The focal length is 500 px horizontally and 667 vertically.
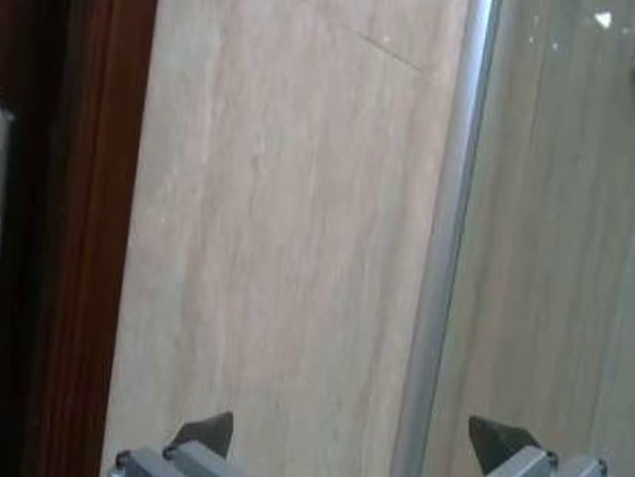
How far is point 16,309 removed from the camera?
0.587 m

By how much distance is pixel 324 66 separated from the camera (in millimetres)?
718

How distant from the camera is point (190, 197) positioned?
62.3 cm

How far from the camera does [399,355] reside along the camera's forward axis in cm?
87.7

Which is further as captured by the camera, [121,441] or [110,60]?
[121,441]

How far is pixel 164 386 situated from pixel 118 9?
33.5 cm

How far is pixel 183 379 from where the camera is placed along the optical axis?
64.8cm

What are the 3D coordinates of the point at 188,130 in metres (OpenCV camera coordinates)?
(-0.155, -0.097, 0.612)

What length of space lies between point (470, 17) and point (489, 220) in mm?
265

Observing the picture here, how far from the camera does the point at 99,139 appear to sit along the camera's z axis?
533 mm

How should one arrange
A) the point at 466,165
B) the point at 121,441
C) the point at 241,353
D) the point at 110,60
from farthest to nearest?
1. the point at 466,165
2. the point at 241,353
3. the point at 121,441
4. the point at 110,60

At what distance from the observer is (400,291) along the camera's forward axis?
0.869 m

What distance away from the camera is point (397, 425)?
870 millimetres

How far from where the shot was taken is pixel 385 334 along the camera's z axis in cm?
85.8

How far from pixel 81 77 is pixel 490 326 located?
0.716 metres

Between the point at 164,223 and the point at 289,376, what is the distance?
0.861 feet

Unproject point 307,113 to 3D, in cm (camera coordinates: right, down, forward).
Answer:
(-1.2, -13.1, 71.1)

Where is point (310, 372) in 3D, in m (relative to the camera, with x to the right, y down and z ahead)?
(-0.009, 0.156, 0.771)

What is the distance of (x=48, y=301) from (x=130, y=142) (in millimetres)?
152

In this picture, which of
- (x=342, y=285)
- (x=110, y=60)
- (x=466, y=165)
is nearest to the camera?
(x=110, y=60)

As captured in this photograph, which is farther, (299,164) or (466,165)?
(466,165)

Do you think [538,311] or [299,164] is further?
[538,311]

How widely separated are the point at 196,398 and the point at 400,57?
0.498 m
